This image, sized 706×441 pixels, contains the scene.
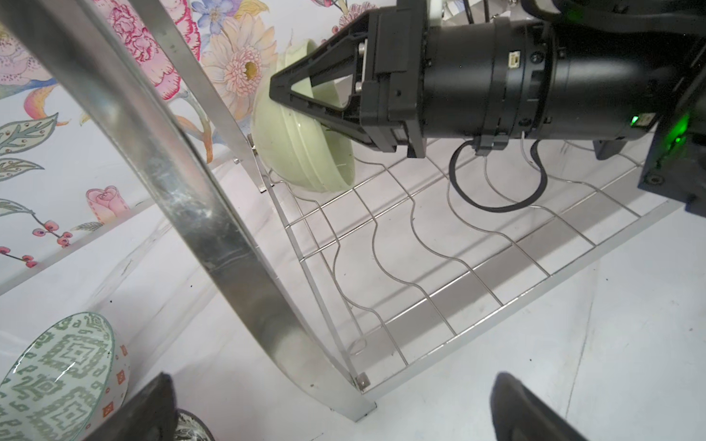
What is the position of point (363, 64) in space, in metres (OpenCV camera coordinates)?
(0.005, -0.081, 0.177)

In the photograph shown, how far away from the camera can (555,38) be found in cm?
15.1

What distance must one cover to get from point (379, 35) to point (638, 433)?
0.878 feet

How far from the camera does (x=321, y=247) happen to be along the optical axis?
33.4 centimetres

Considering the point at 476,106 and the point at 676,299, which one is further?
the point at 676,299

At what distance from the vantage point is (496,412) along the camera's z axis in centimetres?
9.7

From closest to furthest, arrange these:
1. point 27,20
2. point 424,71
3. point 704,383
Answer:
point 27,20 → point 424,71 → point 704,383

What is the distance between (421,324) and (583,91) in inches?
7.45

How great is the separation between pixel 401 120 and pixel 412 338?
18.0cm

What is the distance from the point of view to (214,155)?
0.50 metres

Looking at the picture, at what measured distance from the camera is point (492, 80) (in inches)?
6.19

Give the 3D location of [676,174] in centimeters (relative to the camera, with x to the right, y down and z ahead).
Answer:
(13.3, -1.8, 14.0)

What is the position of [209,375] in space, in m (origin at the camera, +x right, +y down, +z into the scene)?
(-0.132, 0.132, 0.292)

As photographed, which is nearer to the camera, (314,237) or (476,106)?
(476,106)

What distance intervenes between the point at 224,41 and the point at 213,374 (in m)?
0.38

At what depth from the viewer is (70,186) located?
425mm

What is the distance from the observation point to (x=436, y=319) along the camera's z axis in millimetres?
274

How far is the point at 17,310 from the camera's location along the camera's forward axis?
1.297 ft

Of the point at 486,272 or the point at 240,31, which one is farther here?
the point at 240,31

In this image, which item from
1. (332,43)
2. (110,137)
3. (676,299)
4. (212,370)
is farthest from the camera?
(212,370)

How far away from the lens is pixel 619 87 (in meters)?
0.15

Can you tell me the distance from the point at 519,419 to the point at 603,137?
0.14 metres

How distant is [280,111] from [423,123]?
0.11m
